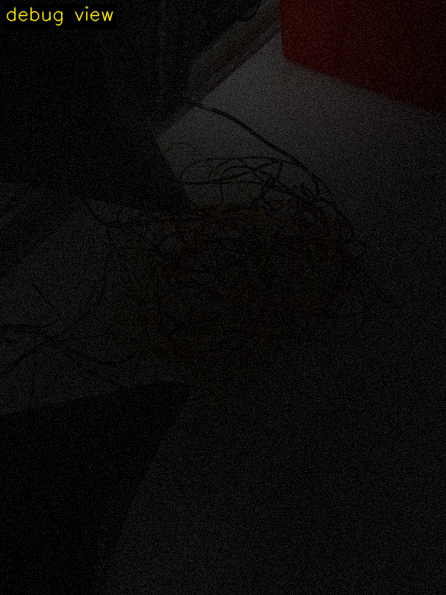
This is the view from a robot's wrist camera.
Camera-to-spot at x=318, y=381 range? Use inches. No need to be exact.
8
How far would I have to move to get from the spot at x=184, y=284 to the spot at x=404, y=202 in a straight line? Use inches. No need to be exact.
6
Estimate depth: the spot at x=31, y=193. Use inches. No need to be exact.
12
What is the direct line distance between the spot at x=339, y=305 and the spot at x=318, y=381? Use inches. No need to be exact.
2
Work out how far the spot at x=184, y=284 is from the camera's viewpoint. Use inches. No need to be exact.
9
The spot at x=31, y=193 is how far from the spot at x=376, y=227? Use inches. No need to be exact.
11
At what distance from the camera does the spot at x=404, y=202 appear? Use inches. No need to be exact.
10
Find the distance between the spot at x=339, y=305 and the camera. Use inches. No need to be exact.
9
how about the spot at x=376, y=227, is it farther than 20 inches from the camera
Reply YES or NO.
NO.
